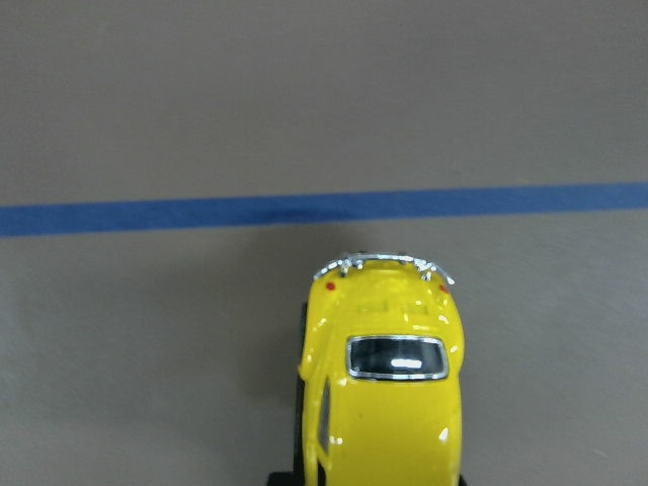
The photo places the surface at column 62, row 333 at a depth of seventeen centimetres.
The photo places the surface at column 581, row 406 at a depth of nineteen centimetres.
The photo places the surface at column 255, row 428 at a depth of eighteen centimetres.
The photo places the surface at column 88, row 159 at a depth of sixteen centimetres.
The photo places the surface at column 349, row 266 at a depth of thirteen centimetres.
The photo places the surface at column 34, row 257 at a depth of seventeen centimetres.
